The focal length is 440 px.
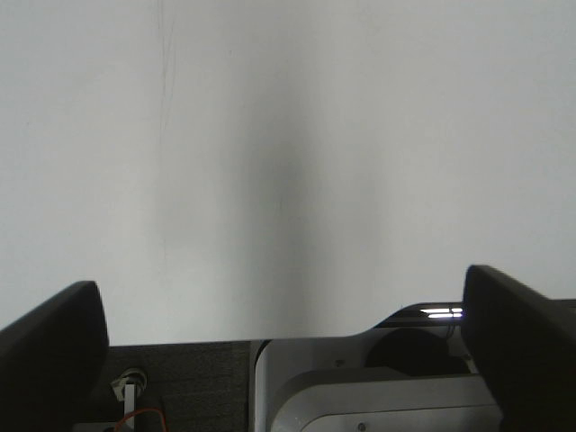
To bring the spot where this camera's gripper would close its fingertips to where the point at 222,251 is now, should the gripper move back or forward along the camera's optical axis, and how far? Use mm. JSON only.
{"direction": "forward", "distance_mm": 191}

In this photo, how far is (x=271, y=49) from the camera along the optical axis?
1.030ft

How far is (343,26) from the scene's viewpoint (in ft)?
1.05

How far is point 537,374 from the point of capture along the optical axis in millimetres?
91

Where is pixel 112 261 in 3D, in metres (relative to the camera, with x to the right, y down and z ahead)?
(-0.117, 0.044, 0.301)

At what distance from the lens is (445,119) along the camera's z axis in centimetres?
33.5

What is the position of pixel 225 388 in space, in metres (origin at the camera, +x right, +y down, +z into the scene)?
(-0.146, 0.460, 1.072)

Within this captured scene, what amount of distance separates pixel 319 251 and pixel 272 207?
0.05 m

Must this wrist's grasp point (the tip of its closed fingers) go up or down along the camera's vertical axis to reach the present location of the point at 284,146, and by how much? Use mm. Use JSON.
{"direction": "up", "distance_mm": 68}

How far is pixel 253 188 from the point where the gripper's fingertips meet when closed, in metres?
0.20

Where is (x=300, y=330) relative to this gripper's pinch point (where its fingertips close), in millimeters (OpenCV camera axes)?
(10, 65, 201)

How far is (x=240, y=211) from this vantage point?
31.3 centimetres

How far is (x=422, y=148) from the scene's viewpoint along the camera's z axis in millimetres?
333

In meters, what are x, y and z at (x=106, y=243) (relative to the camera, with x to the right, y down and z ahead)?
(-0.121, 0.032, 0.301)

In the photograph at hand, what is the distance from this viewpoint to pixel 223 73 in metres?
0.31

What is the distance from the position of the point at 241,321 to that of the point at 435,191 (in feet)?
0.56

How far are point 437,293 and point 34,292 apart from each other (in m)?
0.28

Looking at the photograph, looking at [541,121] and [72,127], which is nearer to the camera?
[72,127]

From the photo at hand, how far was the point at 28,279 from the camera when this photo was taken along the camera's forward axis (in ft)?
0.96

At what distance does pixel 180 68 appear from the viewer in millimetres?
305

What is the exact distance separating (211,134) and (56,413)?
0.23m

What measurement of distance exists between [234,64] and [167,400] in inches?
38.22

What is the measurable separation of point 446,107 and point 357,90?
70 millimetres

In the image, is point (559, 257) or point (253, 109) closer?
point (253, 109)
